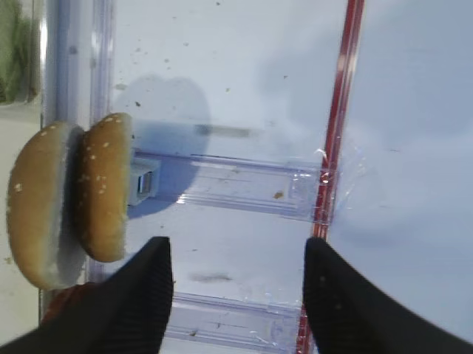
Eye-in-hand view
How far does the red strip located at [350, 37] sit to either side of the jaws? Tell me briefly. 7.3 centimetres to the right, roughly.
Tell me how much farther the gripper must advance to line up with the red strip located at [350, 37]. Tell me briefly. Close to 14.9 centimetres.
In its own camera frame, must the tool tip rise or drop to point straight at the red strip located at [350, 37]? Answer in a sentence. Shift up.
